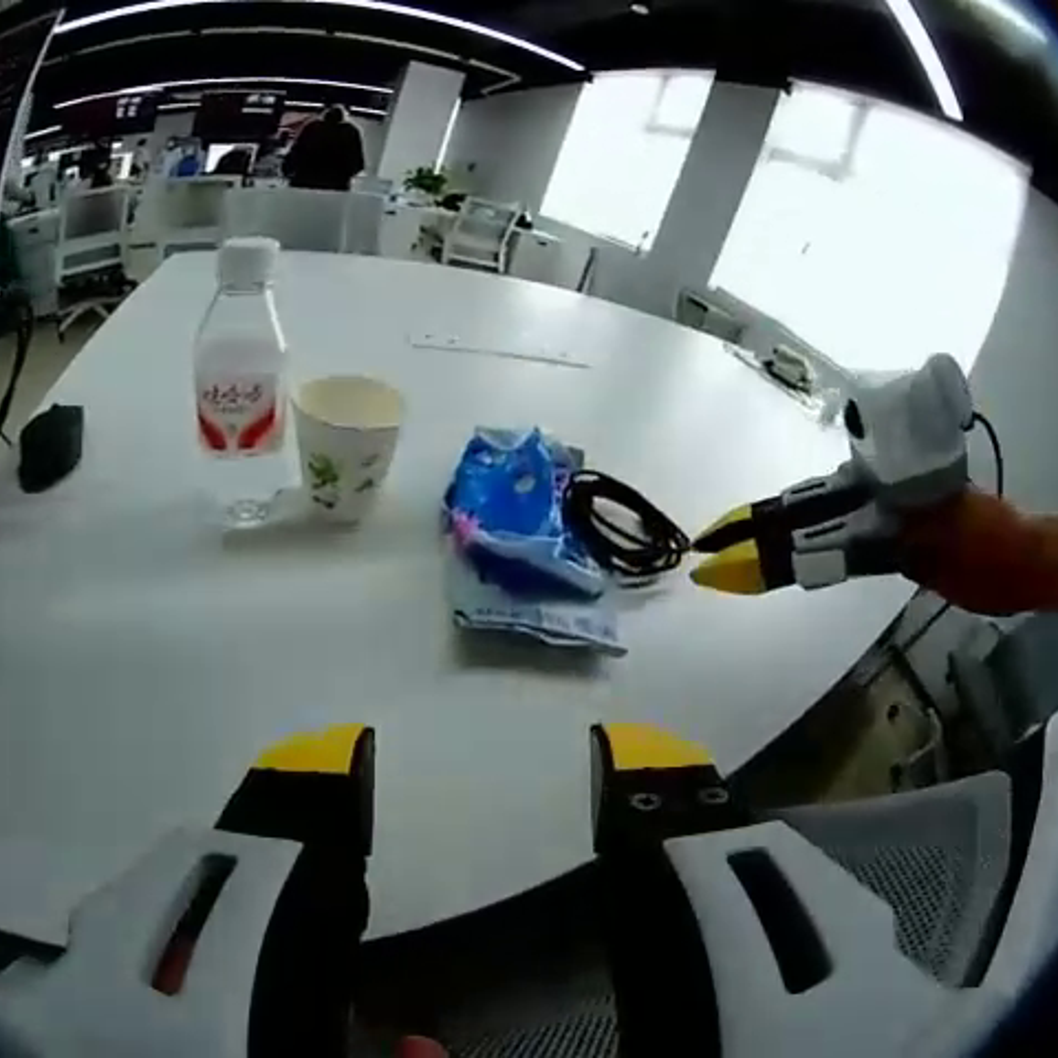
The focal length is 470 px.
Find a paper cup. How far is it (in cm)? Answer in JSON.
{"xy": [360, 452], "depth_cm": 26.0}
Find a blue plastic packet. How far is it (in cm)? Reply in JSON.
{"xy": [510, 534], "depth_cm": 27.4}
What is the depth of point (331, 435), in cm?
24.8
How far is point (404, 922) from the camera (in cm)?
13.8
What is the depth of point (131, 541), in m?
0.235
